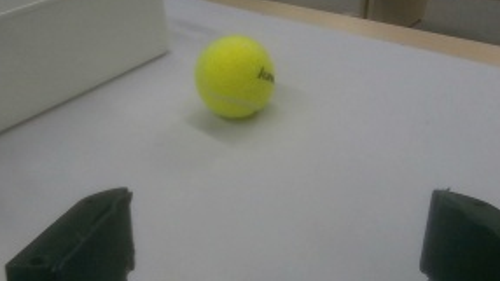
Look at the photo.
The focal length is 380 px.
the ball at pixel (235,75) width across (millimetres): 63
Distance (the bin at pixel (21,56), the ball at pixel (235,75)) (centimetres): 19.5
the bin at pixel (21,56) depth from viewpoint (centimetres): 33.3
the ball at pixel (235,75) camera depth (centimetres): 29.1
